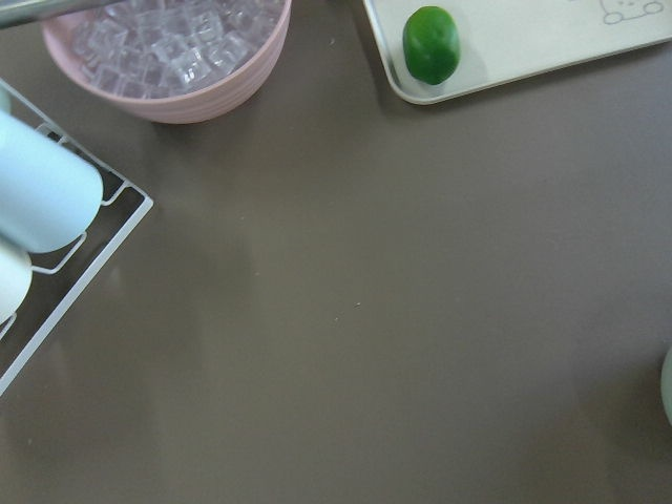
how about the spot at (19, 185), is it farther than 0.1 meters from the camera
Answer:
Yes
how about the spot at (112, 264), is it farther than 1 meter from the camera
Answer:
No
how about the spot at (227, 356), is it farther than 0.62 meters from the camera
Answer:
No
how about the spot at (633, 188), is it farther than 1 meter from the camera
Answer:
No
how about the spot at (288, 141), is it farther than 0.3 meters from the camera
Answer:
Yes
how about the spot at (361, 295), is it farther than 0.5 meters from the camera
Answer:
No
